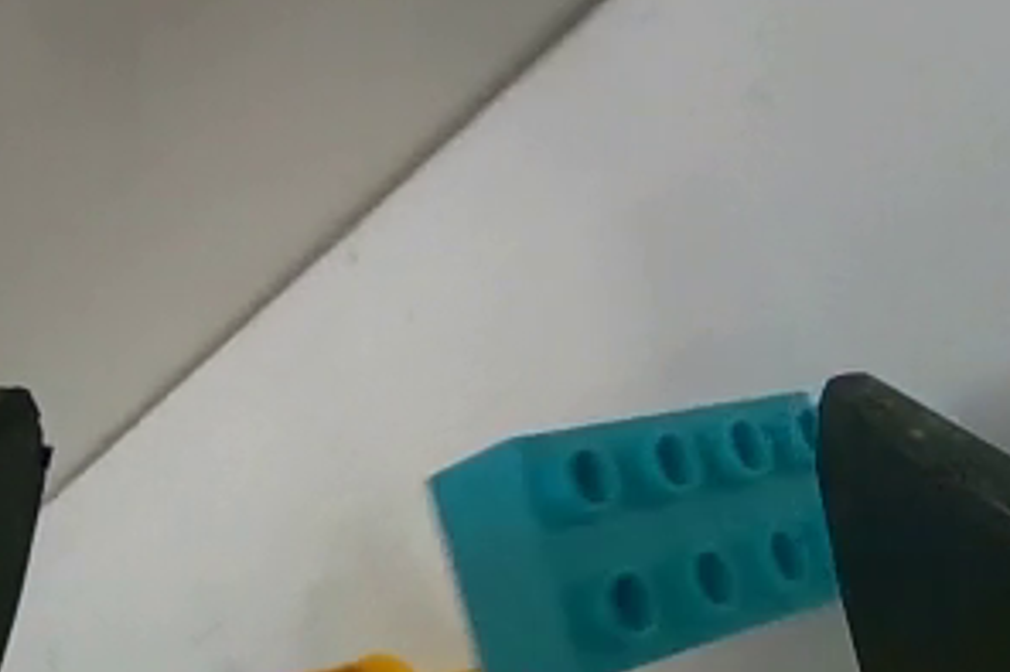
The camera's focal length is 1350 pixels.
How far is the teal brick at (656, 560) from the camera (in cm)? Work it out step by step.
Actual span ≈ 3.0 cm
Edges: (616, 422), (682, 648)
Apparent span = √((682 - 616)² + (648 - 422)²) = 235 px
Depth = focal length · actual span / apparent span = 1350 · 3.0 / 235 = 17.2 cm
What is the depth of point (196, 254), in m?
0.296
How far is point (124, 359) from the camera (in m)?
0.343
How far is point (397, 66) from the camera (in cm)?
24.8
